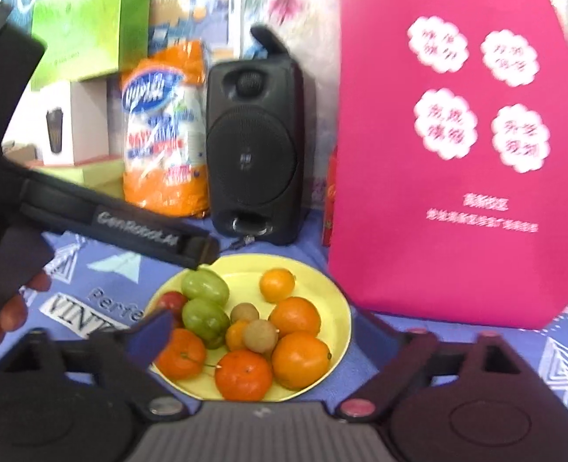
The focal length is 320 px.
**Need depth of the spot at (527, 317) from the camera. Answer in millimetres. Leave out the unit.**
262

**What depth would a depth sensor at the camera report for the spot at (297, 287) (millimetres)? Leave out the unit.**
336

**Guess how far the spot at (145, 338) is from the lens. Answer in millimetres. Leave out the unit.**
98

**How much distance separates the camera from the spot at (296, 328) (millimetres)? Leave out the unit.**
249

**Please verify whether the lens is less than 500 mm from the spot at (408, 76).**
Yep

